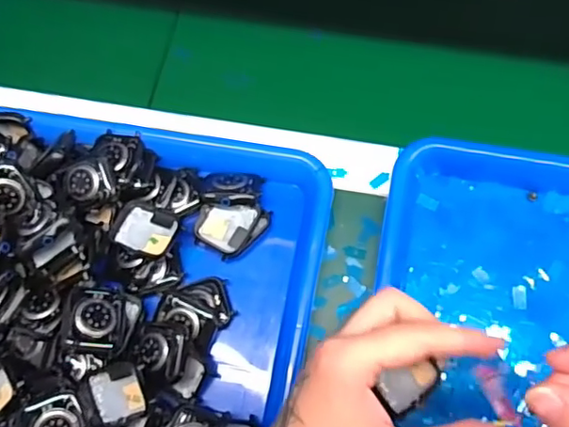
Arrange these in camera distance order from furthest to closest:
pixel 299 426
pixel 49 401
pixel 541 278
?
pixel 541 278, pixel 49 401, pixel 299 426

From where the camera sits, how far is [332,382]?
10.18 inches

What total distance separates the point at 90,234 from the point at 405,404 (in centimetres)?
23.2

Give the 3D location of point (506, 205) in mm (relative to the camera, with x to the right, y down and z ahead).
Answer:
(161, -6, 399)

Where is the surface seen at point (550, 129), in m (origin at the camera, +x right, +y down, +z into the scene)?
(0.334, -0.106, 0.688)

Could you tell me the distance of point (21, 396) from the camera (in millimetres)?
352

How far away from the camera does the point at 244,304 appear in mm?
397

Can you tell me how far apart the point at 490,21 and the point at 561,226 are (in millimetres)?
717

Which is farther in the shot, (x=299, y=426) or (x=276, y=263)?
(x=276, y=263)

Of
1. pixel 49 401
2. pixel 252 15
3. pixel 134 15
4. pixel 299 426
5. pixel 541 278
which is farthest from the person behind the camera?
pixel 252 15

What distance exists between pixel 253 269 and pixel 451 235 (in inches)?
5.69

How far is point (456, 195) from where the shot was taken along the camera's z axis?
40.4 centimetres

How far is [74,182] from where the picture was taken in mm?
391

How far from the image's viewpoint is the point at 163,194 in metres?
0.409

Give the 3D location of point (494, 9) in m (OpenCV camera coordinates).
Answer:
(0.374, -0.363, 0.984)

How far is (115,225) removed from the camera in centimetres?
39.4

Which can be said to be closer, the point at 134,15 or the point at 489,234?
the point at 489,234

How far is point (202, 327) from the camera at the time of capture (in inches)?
14.83

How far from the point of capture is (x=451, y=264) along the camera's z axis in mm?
390

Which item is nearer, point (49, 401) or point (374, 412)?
point (374, 412)

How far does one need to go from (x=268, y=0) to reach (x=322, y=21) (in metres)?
0.107

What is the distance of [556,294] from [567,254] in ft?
0.103

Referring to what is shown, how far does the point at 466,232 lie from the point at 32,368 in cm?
30.5
